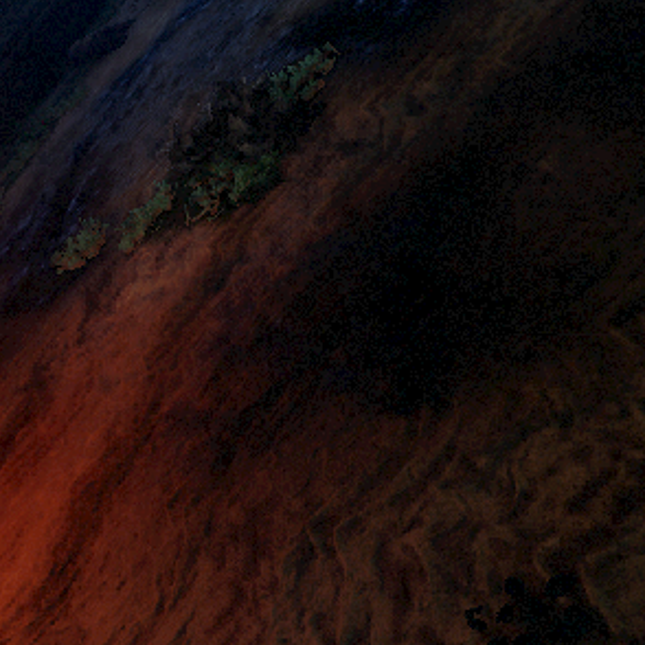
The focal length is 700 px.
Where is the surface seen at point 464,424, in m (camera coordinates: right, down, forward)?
(0.79, 0.59, 3.91)

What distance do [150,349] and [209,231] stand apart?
1.56m

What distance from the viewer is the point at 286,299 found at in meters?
5.80

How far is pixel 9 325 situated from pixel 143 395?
413cm

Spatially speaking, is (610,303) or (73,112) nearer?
(610,303)

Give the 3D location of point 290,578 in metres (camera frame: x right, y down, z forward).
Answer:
(-0.18, 1.48, 3.86)

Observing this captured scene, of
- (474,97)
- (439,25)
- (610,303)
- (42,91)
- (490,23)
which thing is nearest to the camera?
(610,303)

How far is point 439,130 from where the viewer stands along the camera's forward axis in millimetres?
6095

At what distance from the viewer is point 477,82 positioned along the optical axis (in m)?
6.16

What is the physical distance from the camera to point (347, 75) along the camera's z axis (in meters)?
7.79

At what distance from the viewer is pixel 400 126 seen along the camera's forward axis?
6502mm

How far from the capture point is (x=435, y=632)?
315 cm

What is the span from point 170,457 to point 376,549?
2223 millimetres

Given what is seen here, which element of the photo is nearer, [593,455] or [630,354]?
[593,455]

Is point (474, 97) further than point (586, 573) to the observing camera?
Yes

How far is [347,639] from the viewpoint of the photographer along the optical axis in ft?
11.1

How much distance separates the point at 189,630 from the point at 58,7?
19548 millimetres

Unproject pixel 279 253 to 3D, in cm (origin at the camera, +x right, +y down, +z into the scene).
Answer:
(-38, -56, 633)

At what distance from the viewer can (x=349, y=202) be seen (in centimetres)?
621

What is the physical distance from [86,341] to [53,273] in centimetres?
244

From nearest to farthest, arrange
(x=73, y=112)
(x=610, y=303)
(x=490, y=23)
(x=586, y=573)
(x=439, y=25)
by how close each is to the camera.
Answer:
(x=586, y=573), (x=610, y=303), (x=490, y=23), (x=439, y=25), (x=73, y=112)

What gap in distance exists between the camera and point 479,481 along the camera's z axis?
3.60m

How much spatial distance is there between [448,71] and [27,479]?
17.4ft
